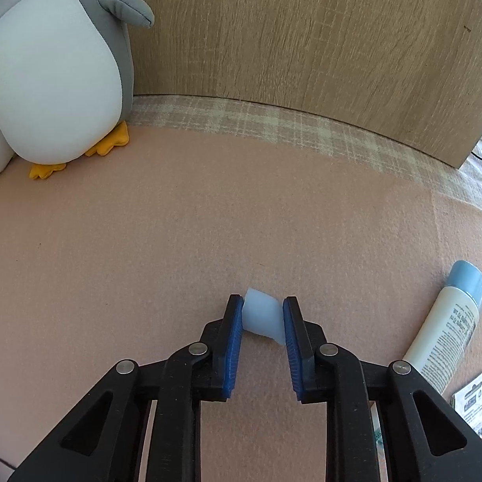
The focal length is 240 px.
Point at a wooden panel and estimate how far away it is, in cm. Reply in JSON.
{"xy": [321, 50], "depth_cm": 14.8}
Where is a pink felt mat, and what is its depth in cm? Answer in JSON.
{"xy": [143, 246], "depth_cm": 13.3}
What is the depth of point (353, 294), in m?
0.14
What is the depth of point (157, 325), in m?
0.12
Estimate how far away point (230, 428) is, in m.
0.10
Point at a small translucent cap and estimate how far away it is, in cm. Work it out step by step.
Location: (263, 317)
Edges: (259, 335), (274, 298)
Span in the image = √((274 − 259)² + (335 − 298)²) = 40 px
Physical span ≈ 2.1 cm
Depth = focal length × physical span ÷ span in the image = 240 × 2.1 ÷ 40 = 12.6 cm
